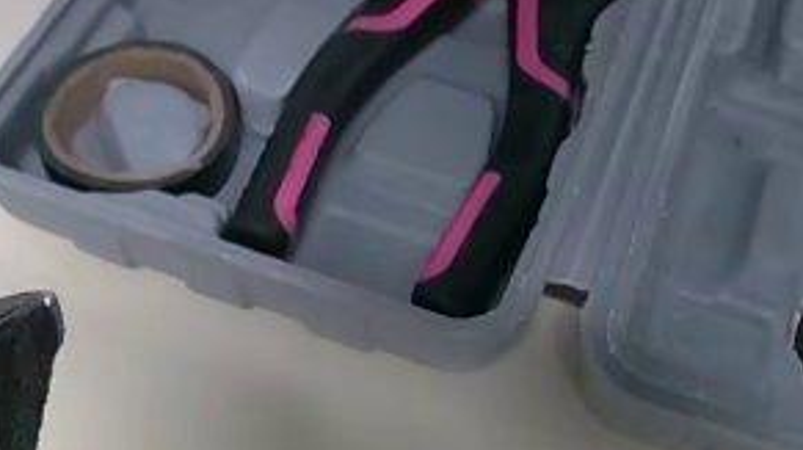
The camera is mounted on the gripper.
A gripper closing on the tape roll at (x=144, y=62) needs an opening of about 0.042 metres.
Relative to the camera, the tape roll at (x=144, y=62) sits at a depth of 0.238 metres.
